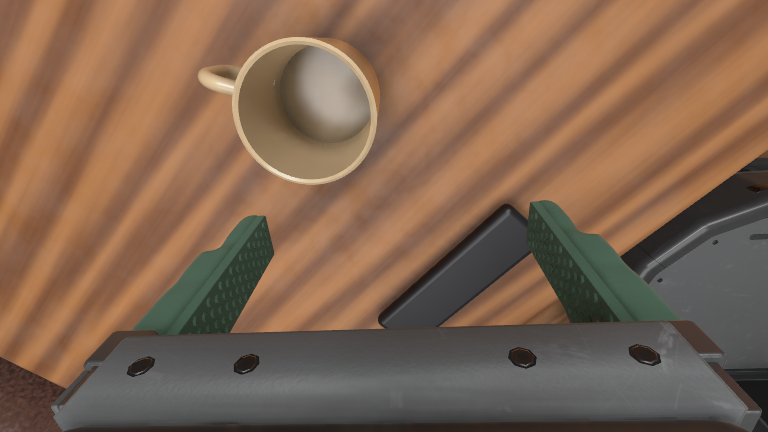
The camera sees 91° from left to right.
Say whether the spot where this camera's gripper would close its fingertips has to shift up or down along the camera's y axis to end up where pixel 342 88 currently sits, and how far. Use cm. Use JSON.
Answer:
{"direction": "up", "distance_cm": 11.6}

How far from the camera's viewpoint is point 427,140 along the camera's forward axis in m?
0.352

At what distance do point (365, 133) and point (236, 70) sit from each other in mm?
113

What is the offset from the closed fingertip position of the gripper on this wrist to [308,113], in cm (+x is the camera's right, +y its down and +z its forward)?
(-7.3, -9.7, 17.5)

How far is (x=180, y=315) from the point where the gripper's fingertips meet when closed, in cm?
8.8

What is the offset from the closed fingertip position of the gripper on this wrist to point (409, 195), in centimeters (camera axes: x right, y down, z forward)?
(2.0, -2.6, 21.3)

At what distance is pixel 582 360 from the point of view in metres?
0.066

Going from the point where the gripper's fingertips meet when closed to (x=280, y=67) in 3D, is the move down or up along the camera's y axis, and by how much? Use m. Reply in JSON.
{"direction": "up", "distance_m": 0.127}

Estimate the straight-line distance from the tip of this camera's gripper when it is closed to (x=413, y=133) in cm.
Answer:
20.4

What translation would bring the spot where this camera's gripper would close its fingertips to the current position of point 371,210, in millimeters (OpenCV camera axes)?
(-18, -11, 222)

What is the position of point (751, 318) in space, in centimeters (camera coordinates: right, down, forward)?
(65.7, 18.3, 67.6)

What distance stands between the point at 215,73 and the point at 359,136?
0.391 ft

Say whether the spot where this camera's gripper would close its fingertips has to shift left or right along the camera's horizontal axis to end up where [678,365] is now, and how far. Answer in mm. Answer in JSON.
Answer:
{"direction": "right", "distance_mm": 44}

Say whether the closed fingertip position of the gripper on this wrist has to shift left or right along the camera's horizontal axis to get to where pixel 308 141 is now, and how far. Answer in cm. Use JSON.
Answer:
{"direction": "left", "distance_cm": 7.3}

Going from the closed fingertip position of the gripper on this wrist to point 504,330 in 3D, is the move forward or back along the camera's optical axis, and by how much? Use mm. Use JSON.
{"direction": "back", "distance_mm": 90}

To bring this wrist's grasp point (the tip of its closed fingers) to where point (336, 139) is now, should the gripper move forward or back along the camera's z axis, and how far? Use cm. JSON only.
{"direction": "forward", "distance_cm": 18.4}

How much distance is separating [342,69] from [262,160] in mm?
114

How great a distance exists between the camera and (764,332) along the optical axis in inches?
27.11

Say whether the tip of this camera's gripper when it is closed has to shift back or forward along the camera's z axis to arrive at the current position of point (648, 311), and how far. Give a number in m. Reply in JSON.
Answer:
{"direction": "back", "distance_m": 0.072}

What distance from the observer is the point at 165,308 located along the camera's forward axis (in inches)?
4.25
